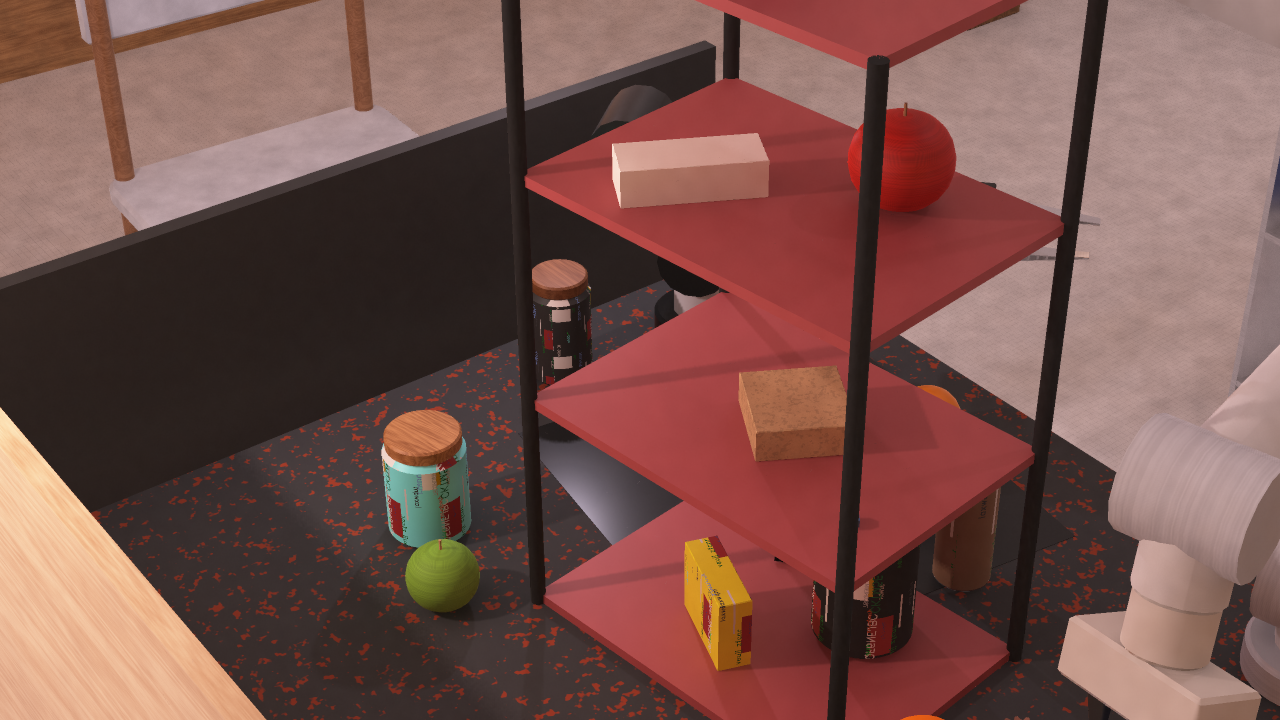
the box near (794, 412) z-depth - 5.3 ft
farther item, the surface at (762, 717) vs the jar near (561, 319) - the jar near (561, 319)
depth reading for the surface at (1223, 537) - 4.3 ft
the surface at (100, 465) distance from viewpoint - 6.7 ft
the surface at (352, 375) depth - 7.2 ft
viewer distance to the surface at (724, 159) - 5.0 ft
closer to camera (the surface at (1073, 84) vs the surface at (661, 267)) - the surface at (661, 267)
